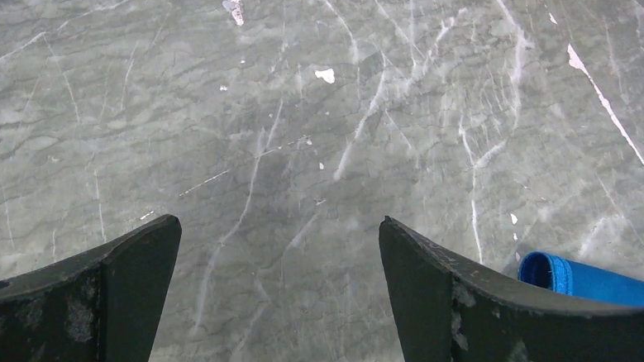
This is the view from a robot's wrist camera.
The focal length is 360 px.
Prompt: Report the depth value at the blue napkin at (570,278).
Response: 0.156 metres

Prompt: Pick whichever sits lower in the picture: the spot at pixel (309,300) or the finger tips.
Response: the spot at pixel (309,300)

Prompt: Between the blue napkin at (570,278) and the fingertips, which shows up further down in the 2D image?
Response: the blue napkin at (570,278)

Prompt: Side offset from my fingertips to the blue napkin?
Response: right by 0.129 metres

